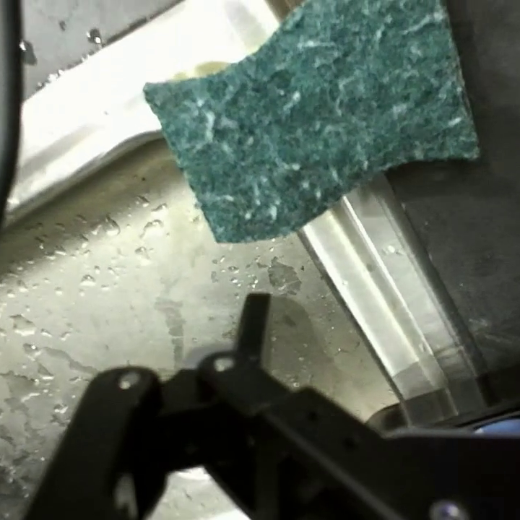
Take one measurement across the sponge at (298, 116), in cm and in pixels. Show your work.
Physical size ≈ 10.7 cm
Endpoints: (177, 165), (457, 53)
Size in pixels = √((457 - 177)² + (165 - 53)²) = 302 px
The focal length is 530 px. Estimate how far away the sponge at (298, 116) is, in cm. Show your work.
Distance from the camera = focal length × physical size / size in pixels = 530 × 10.7 / 302 = 18.8 cm
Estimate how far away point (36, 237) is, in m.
0.41
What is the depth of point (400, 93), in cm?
18.3
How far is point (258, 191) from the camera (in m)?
0.20
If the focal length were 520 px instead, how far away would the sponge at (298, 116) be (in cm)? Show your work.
Distance from the camera = focal length × physical size / size in pixels = 520 × 10.7 / 302 = 18.4 cm
